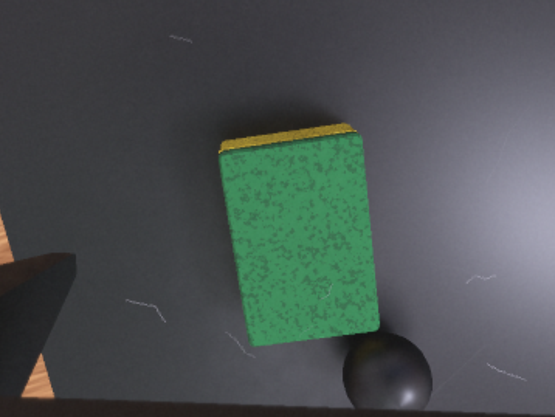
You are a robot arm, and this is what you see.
Operator: Depth reading at the sponge located at (301, 233)?
Robot: 8.8in
Operator: Is the gap between the camera and the spot at pixel (134, 250) smaller than 5in? (Y/N)
Robot: N
Operator: Give the depth of the ball located at (386, 374) relative to the camera.
Robot: 9.4in
Operator: Looking at this photo, what's the depth of the spot at pixel (405, 161)?
Robot: 9.6in
Operator: Please tell me the depth of the spot at pixel (286, 175) as seen from the camera.
Robot: 8.5in
Operator: How far off is the spot at pixel (490, 335) from whoever took this picture?
Robot: 10.9in
